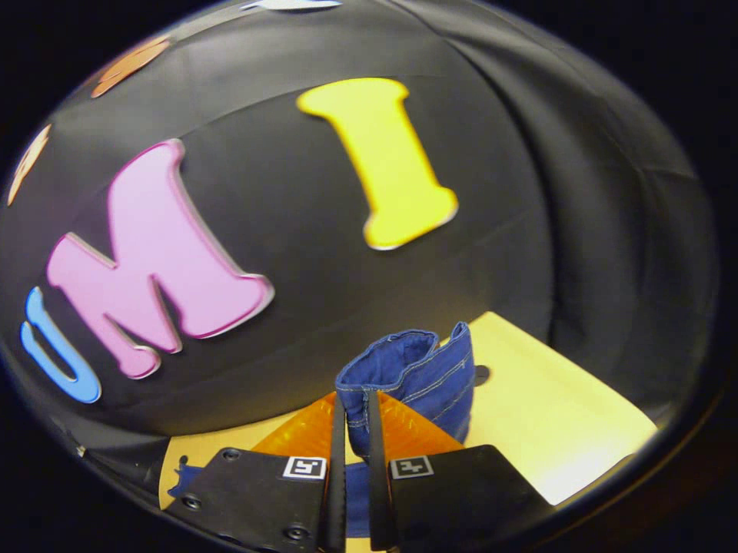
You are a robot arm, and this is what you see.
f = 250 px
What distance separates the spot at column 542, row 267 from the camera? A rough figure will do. 53 centimetres
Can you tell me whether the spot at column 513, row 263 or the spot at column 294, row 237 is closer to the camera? the spot at column 294, row 237
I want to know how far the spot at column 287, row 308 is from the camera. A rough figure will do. 34 centimetres
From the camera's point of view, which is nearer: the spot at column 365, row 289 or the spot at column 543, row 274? the spot at column 365, row 289
